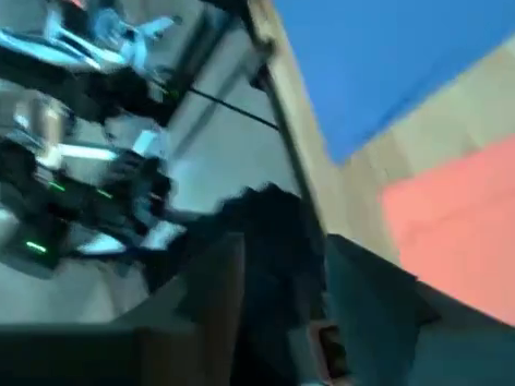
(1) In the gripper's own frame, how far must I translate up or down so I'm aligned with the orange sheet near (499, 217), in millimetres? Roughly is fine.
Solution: It's 32 mm down in the gripper's frame.
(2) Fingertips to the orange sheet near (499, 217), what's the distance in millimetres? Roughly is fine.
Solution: Around 165 mm to the orange sheet.
